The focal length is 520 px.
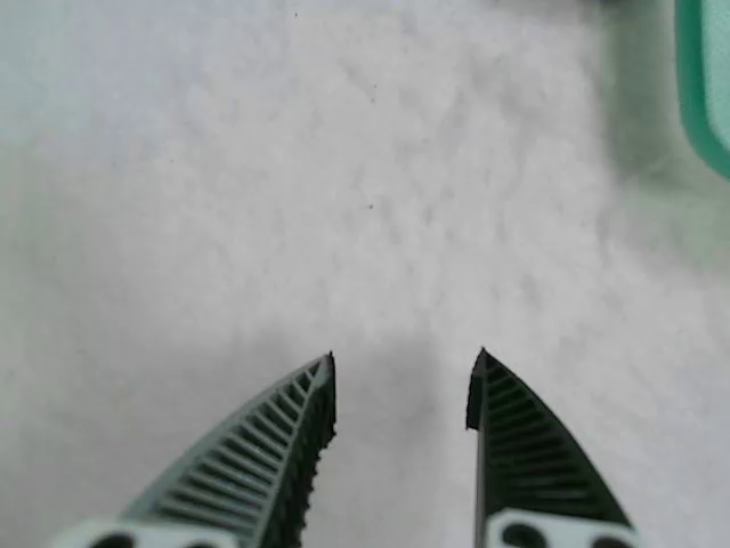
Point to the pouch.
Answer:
[706,81]

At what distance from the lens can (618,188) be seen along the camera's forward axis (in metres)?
0.141

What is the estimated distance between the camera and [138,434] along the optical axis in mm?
143

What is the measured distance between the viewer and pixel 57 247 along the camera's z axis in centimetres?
15.0

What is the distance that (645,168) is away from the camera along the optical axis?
14.1cm

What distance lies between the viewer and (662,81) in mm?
143

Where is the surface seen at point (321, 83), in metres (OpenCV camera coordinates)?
(-0.009, -0.053, 0.149)

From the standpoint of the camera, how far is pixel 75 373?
14.6 cm

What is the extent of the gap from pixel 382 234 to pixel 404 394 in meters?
0.043

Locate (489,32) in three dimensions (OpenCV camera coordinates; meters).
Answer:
(0.038, -0.067, 0.147)

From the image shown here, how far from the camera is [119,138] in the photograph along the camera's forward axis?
0.498ft

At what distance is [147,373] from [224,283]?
33 mm

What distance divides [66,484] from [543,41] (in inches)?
7.07

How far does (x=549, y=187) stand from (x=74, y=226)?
13.5 centimetres

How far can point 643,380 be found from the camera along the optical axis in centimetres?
13.6
